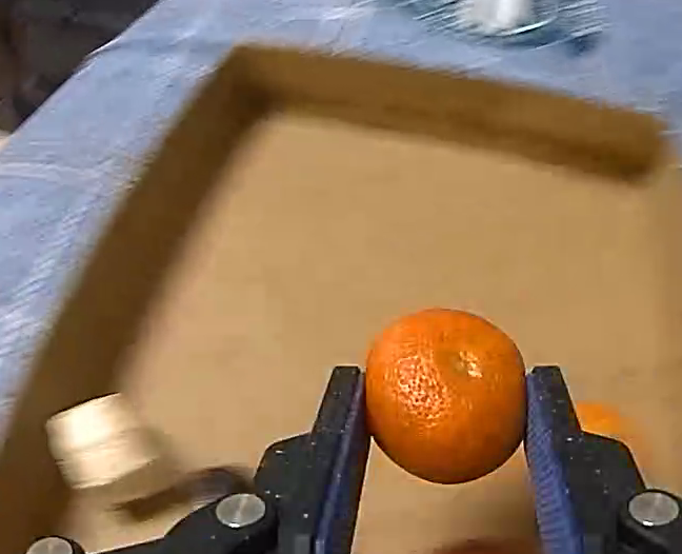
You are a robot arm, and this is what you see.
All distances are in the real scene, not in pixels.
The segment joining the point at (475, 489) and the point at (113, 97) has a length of 241 millimetres.
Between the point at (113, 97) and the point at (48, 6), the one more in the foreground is the point at (113, 97).
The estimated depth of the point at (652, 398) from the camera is 214 millimetres.
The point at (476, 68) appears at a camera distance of 338 millimetres.
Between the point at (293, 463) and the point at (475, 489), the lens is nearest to the point at (293, 463).
